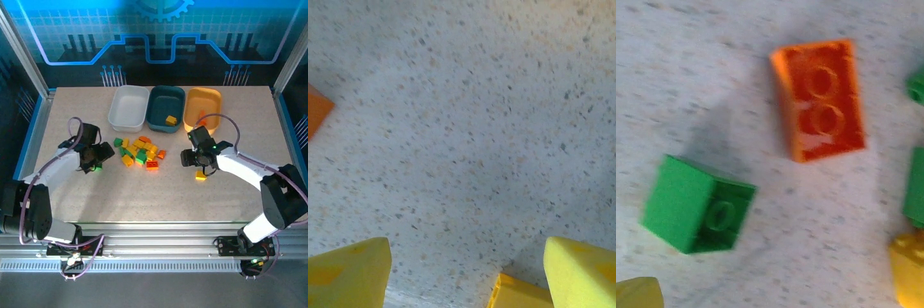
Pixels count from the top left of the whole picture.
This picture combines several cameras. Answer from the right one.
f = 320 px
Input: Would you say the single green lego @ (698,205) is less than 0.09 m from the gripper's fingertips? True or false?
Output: true
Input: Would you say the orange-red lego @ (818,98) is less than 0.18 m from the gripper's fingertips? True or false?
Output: true
